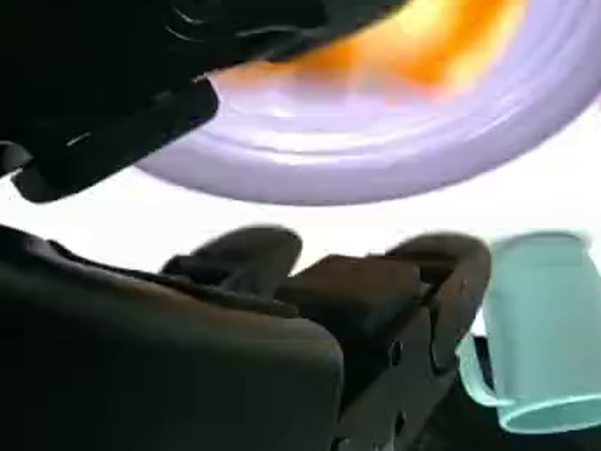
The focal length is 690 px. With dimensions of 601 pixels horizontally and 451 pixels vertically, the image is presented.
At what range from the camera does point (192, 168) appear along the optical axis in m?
0.276

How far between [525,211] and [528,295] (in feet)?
0.153

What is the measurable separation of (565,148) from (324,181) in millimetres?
117

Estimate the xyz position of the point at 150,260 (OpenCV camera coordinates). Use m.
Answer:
(-0.081, 0.018, 0.382)

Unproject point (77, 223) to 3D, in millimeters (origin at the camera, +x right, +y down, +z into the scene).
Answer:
(-109, -1, 346)

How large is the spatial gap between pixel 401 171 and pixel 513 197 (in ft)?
0.299

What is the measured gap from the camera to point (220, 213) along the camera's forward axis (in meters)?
0.344

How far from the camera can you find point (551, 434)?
84.7 centimetres

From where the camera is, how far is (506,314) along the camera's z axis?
1.224 ft

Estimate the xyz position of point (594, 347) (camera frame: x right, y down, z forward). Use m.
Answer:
(0.152, 0.063, 0.345)

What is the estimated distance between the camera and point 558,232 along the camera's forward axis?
380 millimetres

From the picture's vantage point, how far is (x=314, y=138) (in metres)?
0.278

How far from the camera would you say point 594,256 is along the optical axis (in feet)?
1.344

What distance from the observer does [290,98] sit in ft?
0.858

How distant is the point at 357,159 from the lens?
285 mm
